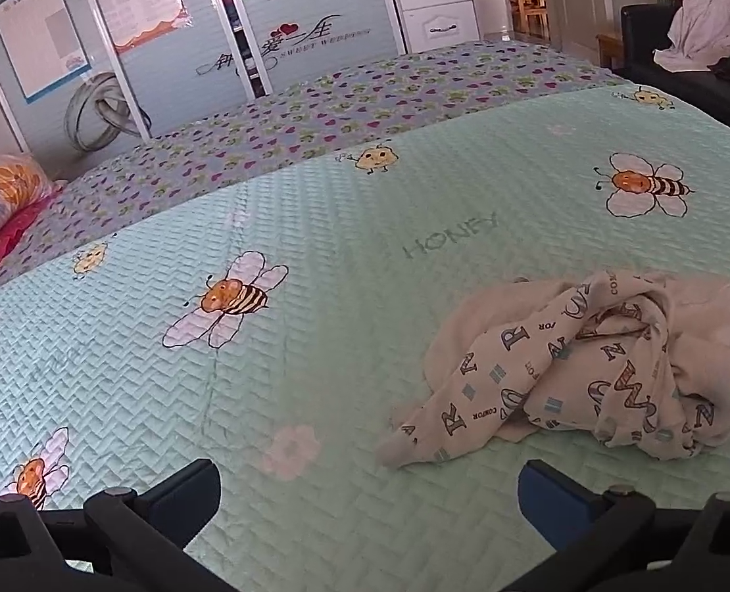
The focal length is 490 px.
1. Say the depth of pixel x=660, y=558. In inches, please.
approximately 2.9 in
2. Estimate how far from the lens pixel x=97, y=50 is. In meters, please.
approximately 1.199 m
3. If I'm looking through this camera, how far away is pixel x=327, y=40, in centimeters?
approximately 147.5 cm
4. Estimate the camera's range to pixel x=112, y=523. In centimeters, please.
approximately 7.6 cm
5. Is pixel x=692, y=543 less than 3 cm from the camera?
no
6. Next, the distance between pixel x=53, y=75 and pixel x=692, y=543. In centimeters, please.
approximately 165.2 cm
